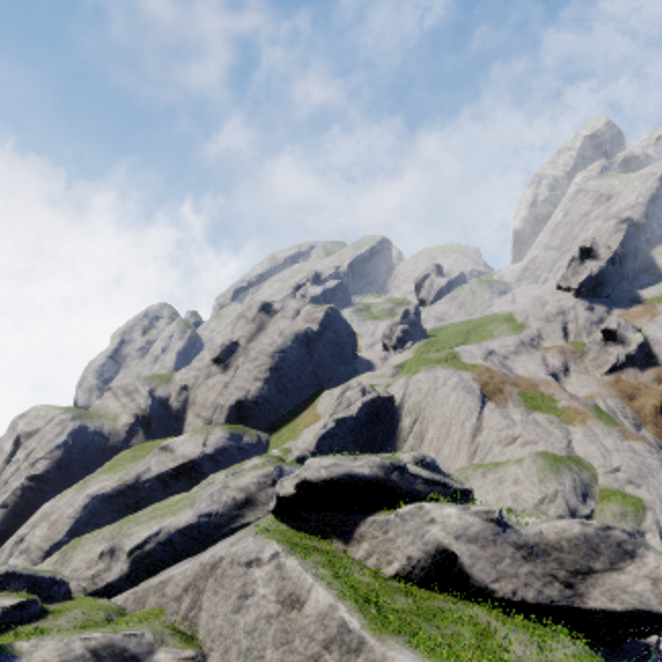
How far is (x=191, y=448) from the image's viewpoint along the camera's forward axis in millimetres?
62221

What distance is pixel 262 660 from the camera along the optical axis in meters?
25.3

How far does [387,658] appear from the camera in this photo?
21.5 metres

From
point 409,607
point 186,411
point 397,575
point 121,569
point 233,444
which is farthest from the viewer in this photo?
point 186,411

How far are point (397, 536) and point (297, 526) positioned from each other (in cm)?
624

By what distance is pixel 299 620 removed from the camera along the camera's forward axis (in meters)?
25.3

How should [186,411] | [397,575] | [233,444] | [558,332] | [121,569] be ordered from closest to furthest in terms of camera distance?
[397,575], [121,569], [233,444], [186,411], [558,332]

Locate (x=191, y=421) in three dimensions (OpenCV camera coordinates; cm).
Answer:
(-1617, 1082, 7251)

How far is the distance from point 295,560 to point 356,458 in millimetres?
6463

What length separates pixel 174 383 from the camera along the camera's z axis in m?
75.1

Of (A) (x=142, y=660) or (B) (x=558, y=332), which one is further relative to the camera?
(B) (x=558, y=332)

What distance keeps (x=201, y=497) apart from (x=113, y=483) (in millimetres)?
19244

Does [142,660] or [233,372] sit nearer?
[142,660]

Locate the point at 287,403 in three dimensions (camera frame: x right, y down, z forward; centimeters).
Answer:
(-541, 902, 7582)

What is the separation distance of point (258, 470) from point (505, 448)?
63.9 feet

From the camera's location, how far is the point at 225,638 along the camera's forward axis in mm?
27225

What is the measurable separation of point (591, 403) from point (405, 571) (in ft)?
124

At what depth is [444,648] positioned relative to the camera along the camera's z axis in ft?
72.3

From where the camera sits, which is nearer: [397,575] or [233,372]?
[397,575]

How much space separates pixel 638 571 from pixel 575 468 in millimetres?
16014

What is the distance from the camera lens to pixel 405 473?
32.5 metres

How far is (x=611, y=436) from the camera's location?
53.7 metres

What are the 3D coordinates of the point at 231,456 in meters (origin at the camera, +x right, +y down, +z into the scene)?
(-10.16, 13.07, 64.11)
